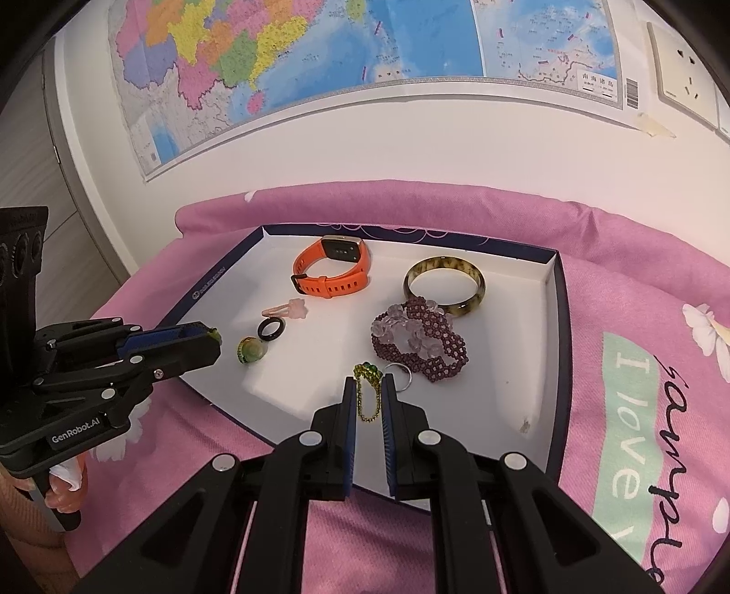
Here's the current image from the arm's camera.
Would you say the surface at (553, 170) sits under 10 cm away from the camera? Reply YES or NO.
NO
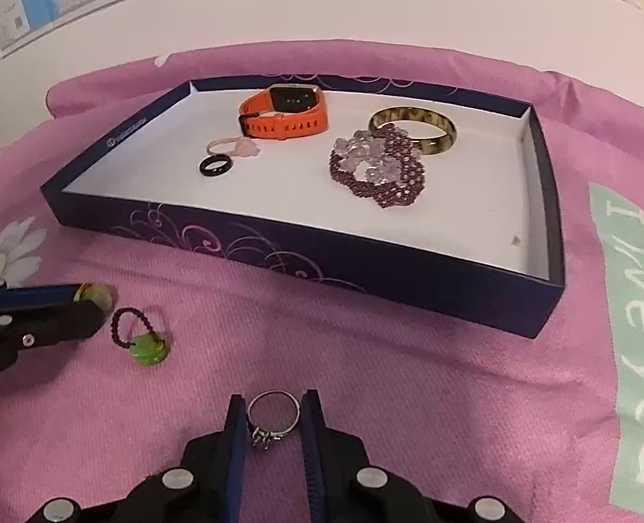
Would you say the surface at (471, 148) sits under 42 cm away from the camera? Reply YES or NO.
YES
